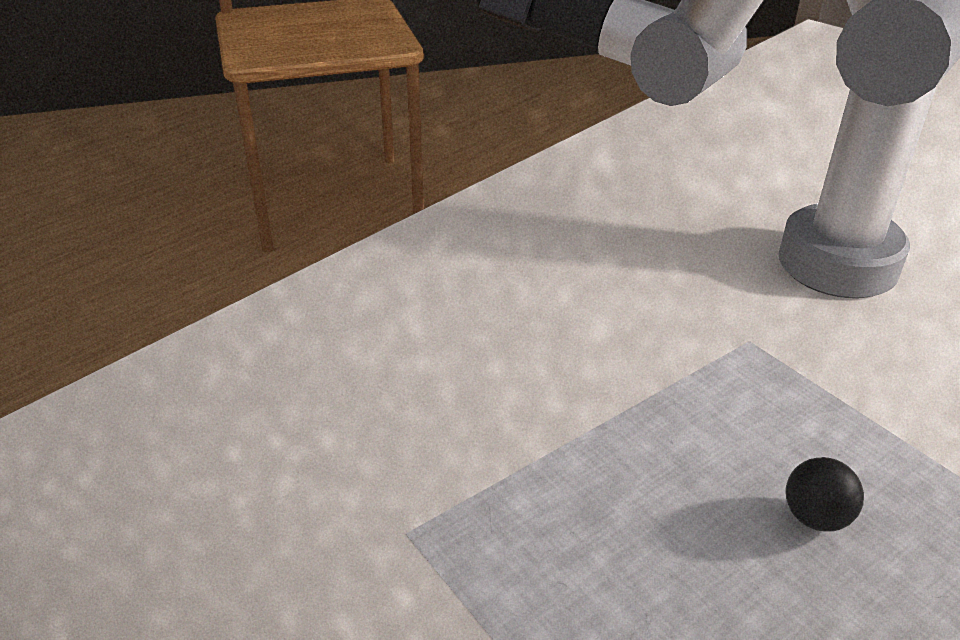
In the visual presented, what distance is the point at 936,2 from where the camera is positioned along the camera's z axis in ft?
1.75

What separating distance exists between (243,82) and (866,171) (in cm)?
152.7

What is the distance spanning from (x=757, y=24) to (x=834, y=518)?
320.8 cm

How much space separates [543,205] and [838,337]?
0.885 feet

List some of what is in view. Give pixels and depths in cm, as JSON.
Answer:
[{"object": "ball", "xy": [824, 494], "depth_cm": 45.7}]

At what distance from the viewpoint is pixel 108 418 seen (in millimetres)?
548

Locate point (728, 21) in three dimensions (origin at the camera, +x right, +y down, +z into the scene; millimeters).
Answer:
(187, -225, 656)

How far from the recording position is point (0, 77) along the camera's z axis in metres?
2.67

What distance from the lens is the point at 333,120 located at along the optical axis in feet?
8.93

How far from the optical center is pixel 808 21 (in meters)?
1.14

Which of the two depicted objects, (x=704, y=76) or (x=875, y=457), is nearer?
(x=875, y=457)

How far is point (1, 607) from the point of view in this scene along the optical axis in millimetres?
439

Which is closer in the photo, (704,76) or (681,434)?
(681,434)

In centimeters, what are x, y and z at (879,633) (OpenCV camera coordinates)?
(19.7, 15.5, 43.0)

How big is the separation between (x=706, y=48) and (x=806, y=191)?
0.612ft

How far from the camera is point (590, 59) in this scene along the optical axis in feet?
10.31

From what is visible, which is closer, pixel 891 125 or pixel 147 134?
pixel 891 125

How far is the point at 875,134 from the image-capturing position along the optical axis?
1.944 ft
